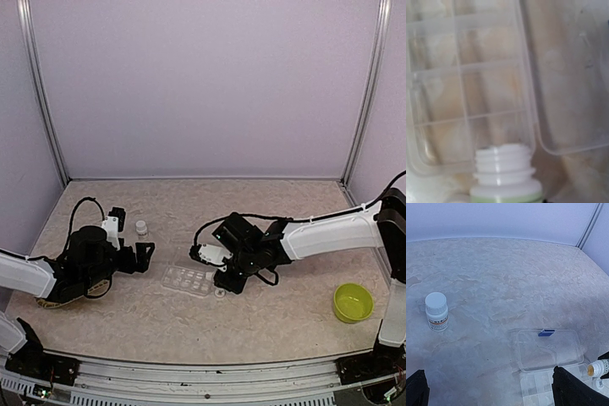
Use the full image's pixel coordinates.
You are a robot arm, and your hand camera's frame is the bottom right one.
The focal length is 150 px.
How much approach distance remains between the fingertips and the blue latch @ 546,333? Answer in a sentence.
Only counting the approach direction, the blue latch @ 546,333 is forward of the fingertip plane by 13.8 centimeters.

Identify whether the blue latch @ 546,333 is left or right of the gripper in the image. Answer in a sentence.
In the photo, the blue latch @ 546,333 is found to the right of the gripper.

